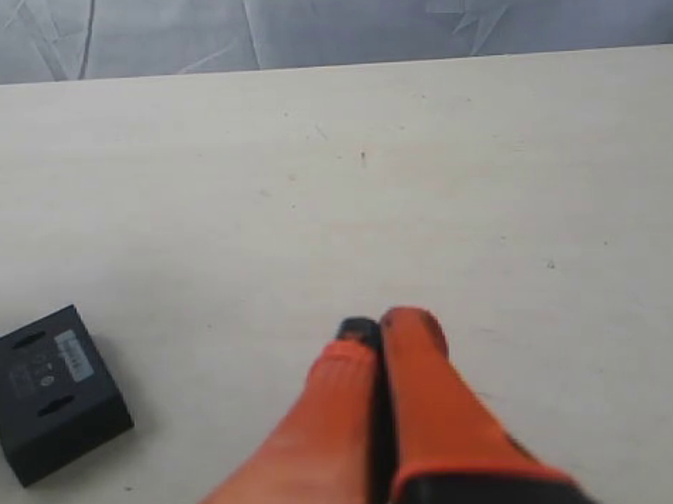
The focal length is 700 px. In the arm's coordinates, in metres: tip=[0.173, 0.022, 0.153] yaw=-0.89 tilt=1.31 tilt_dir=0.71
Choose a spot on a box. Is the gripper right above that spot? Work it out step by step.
Box: pixel (53, 391)
Spot straight below the gripper: below the picture
Offset right in the picture ≈ -0.165 m
Offset up in the picture ≈ 0.135 m
Picture right, in the arm's axes = (cos(yaw), sin(yaw)) = (cos(-0.89), sin(-0.89)) = (0.629, -0.777)
Picture up, in the arm's axes = (-sin(yaw), cos(yaw)) = (0.777, 0.629)
Move = offset right × picture right + offset up × picture up = -0.165 × (0.629, -0.777) + 0.135 × (0.777, 0.629) = (0.001, 0.213) m
New position = tip + move = (0.173, 0.022) + (0.001, 0.213) = (0.174, 0.235) m
Length of the move = √(0.001² + 0.213²) = 0.213 m
Lined up (within 0.02 m)? 0.213 ≥ 0.02, so no
